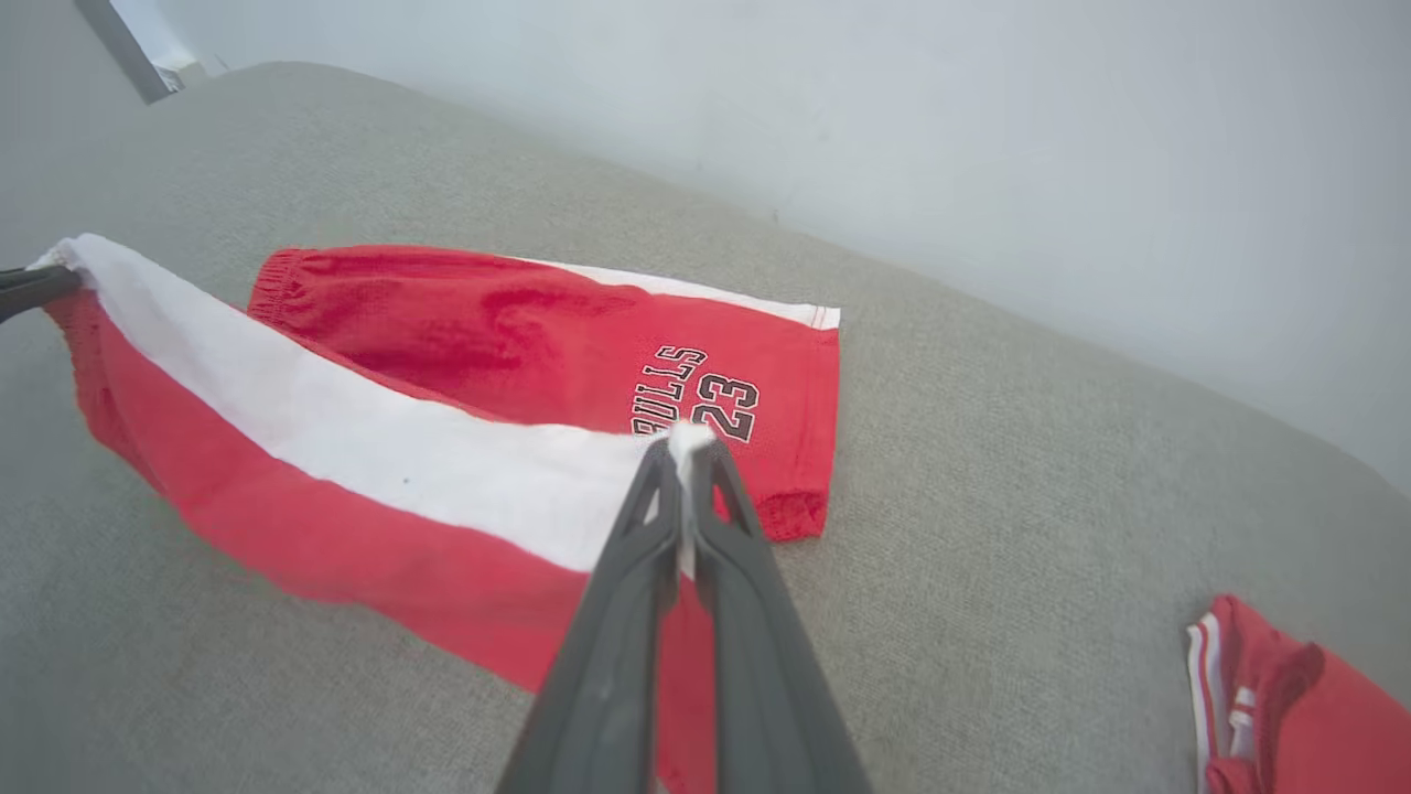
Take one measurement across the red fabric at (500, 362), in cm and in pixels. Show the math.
Actual size ~ 30.7 cm
Edges: (249, 303), (834, 441)
Size in the image = sqrt((834 - 249)**2 + (441 - 303)**2) = 601 px
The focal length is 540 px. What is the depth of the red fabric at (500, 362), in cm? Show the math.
Depth = focal length * actual size / size in the image = 540 * 30.7 / 601 = 27.6 cm
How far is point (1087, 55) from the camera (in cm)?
36.3
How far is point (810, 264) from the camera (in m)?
0.38
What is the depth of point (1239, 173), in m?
0.36
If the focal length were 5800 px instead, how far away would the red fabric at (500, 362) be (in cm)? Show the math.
Depth = focal length * actual size / size in the image = 5800 * 30.7 / 601 = 296.3 cm
